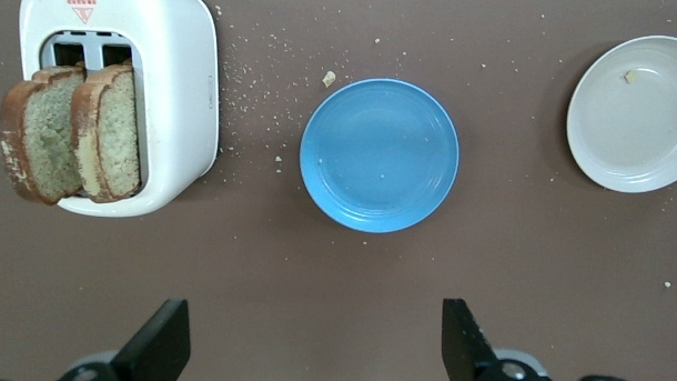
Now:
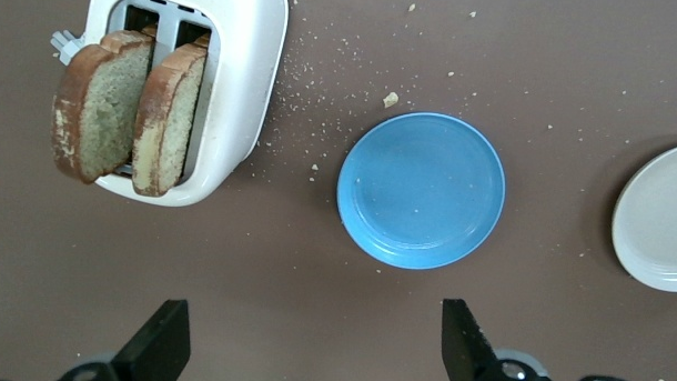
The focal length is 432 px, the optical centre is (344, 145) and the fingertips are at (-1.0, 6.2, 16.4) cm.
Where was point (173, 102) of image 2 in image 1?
[100, 111]
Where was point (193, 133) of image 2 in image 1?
[140, 143]
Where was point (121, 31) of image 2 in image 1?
[52, 67]
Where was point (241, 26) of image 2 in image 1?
[155, 36]
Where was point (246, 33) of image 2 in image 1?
[162, 42]
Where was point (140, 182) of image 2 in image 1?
[91, 189]
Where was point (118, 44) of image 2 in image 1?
[46, 76]
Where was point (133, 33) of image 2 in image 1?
[64, 67]
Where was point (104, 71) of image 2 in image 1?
[38, 100]
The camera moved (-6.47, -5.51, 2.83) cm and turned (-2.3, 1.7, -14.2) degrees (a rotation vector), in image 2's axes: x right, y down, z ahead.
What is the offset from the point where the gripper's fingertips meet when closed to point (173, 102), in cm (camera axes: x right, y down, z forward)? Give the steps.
In image 1: (100, 111)
Lens distortion: small
With the camera's turn undone = (100, 111) rotated by (2.3, -1.7, 14.2) degrees = (100, 31)
Parallax in x = 100 - 173 = -73 px
Pixels from centre = 100 - 344 = -244 px
Depth = (focal length * move right - pixels from centre * move ahead) / parallax = (432 * (-6.47) - (-244) * 2.83) / (-73) = (-2795.04 - (-690.52)) / (-73) = -2104.52 / (-73) = 28.8 cm
Right of the camera: about -11.6 cm
Down from the camera: about -2.9 cm
From the fingertips = (right, down, depth) - fingertips = (-11.6, -2.9, 28.8) - (-1.0, 6.2, 16.4) = (-10.6, -9.1, 12.4) cm
Between the fingers? no
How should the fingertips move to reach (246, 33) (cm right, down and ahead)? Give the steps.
In image 1: (162, 42)
Lens distortion: small
With the camera's turn undone = (162, 42) rotated by (2.3, -1.7, 14.2) degrees = (178, -22)
Parallax in x = 178 - 246 = -68 px
Pixels from centre = 178 - 344 = -166 px
Depth = (focal length * move right - pixels from centre * move ahead) / parallax = (432 * (-6.47) - (-166) * 2.83) / (-68) = (-2795.04 - (-469.78)) / (-68) = -2325.26 / (-68) = 34.2 cm
Right of the camera = (x - centre x) * depth / focal length = (246 - 344) * 34.2 / 432 = -7.8 cm
Down from the camera = (y - centre y) * depth / focal length = (33 - 145) * 34.2 / 432 = -8.9 cm
From the fingertips = (right, down, depth) - fingertips = (-7.8, -8.9, 34.2) - (-1.0, 6.2, 16.4) = (-6.8, -15.1, 17.8) cm
Between the fingers? no
